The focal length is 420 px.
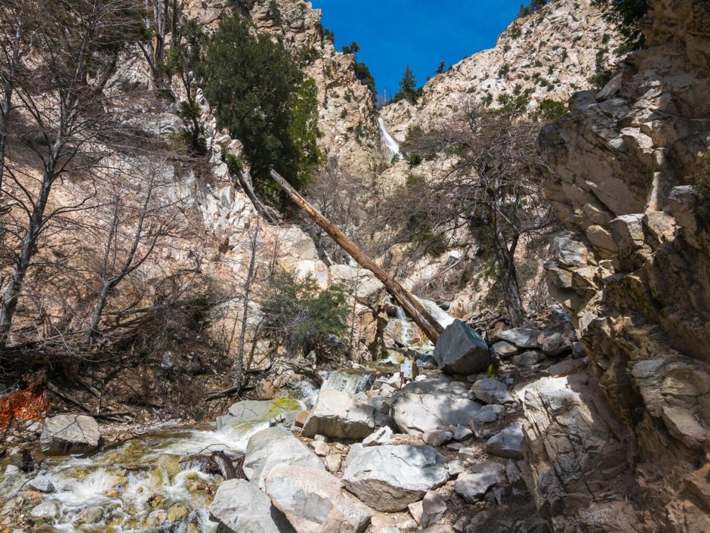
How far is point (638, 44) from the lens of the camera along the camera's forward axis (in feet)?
25.8

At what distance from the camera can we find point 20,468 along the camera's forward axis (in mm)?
5574

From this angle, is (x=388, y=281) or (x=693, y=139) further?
(x=388, y=281)

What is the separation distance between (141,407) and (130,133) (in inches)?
206

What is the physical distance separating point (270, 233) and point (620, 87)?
12.6 m

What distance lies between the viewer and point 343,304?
12406mm

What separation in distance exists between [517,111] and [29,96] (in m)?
9.95

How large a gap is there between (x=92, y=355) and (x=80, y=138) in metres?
4.21

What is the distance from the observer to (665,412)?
2.58 meters

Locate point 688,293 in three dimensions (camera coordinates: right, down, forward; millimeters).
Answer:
(2187, 175, 2746)

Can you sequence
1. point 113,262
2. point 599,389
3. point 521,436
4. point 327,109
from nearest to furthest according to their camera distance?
point 599,389 < point 521,436 < point 113,262 < point 327,109

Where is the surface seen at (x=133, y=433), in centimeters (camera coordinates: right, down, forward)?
(-390, 293, 736)

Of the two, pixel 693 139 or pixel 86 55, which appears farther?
pixel 86 55

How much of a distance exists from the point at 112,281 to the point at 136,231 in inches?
101

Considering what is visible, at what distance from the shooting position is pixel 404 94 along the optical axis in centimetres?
4700

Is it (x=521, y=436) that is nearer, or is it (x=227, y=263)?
(x=521, y=436)

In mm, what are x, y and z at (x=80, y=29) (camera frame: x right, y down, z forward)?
(-4719, -4056, 7183)

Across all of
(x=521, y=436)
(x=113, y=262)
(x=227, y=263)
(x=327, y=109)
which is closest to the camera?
(x=521, y=436)

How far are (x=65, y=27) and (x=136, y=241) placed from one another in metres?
4.13

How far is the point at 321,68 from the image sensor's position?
34686 millimetres

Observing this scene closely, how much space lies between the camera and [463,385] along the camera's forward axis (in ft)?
20.4

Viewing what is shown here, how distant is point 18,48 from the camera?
21.7ft

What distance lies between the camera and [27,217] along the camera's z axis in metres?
10.2
